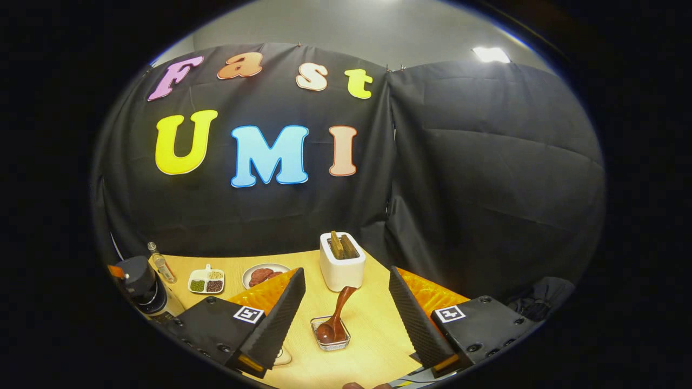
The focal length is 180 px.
Kindly provide the distance between the point at x=353, y=121 and the point at x=308, y=263. I need it in m.

0.881m

Which is farther from the spot the photo was taken from, the point at x=429, y=210 or the point at x=266, y=252?

The point at x=429, y=210

Next: the point at x=277, y=78 or the point at x=424, y=139, which is closer to the camera?

The point at x=277, y=78

What distance is the point at x=308, y=263 from the camera at (m)?

0.667m

Determine whether the point at x=353, y=121 is positioned at a distance of less than 2m from the camera. Reply YES or NO.

YES

I want to know how far the point at x=318, y=209 is from the camera. I need it in m.

0.888m

